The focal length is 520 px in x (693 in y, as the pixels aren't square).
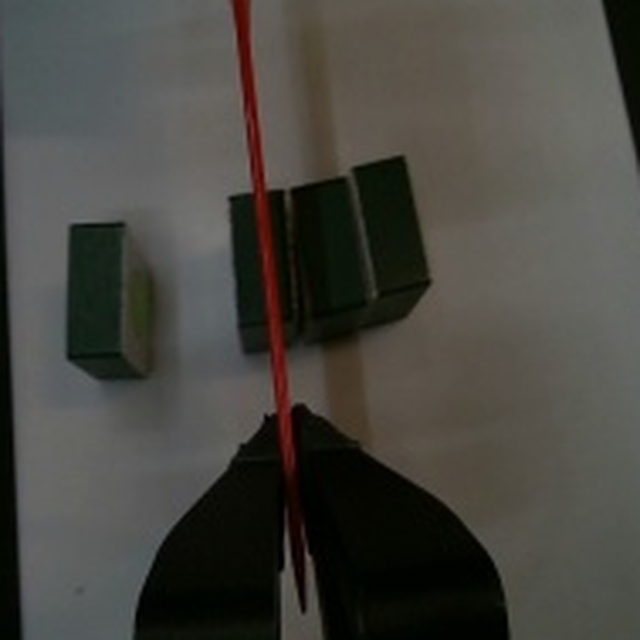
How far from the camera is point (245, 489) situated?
0.096 meters

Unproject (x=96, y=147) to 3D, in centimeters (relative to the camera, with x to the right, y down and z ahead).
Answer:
(-9.2, -5.3, 21.1)

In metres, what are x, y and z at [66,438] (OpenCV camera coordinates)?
(-0.096, 0.033, 0.188)

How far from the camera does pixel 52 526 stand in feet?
0.594

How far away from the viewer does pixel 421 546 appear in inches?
3.12

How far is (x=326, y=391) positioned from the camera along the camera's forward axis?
195 millimetres

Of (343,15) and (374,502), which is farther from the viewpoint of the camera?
(343,15)

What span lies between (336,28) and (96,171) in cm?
10.9

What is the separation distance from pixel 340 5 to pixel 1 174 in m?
0.151

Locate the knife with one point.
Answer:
[259,167]

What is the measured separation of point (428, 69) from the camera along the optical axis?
0.733 ft

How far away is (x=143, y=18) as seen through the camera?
0.735 feet

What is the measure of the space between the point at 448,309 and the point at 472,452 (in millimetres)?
41

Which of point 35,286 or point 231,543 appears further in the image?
point 35,286

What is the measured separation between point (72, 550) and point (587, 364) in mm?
197

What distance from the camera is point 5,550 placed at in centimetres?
17.9

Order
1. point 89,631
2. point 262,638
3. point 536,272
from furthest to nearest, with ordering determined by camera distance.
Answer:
1. point 536,272
2. point 89,631
3. point 262,638

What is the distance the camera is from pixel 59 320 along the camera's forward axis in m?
0.197
